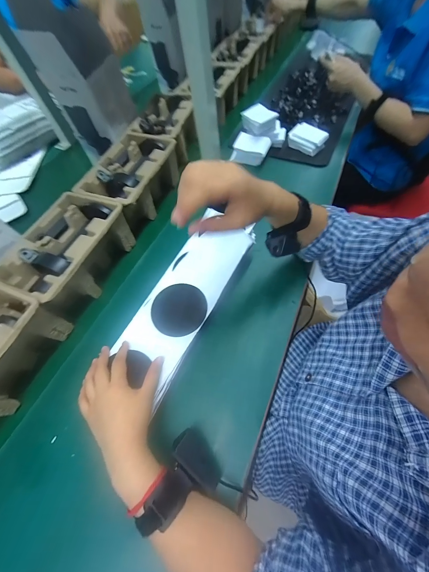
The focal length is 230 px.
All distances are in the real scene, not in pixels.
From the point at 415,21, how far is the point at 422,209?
1.866 ft

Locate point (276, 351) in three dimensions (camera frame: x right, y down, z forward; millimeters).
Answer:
(121, 125, 427)

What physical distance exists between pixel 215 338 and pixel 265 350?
98mm

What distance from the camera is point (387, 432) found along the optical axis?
20.3cm

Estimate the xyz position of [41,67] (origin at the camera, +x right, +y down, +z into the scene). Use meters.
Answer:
(-0.352, -0.449, 0.472)

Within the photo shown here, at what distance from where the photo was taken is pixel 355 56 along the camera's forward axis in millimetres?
896

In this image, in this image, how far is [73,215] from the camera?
47.1 cm

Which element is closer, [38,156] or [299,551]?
[299,551]

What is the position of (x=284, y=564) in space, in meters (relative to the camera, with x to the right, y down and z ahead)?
(0.066, 0.254, 0.209)

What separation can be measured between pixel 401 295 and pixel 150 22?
3.432 ft

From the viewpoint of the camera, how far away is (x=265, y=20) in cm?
91.3

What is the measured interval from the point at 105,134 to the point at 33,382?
56.8 cm

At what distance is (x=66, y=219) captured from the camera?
46.5 centimetres

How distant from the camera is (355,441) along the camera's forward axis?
227 mm

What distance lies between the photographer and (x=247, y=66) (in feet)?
2.411

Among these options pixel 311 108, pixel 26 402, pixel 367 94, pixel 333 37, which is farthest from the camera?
pixel 333 37

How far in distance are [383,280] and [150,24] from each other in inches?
38.93

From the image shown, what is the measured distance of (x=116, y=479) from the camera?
10.45 inches

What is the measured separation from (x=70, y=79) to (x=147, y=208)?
11.53 inches

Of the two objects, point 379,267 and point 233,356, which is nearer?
point 379,267

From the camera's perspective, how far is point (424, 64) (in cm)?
48.7

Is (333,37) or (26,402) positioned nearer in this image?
(26,402)

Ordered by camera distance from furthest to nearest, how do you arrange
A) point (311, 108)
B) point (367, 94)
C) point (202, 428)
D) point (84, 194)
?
point (311, 108), point (367, 94), point (84, 194), point (202, 428)
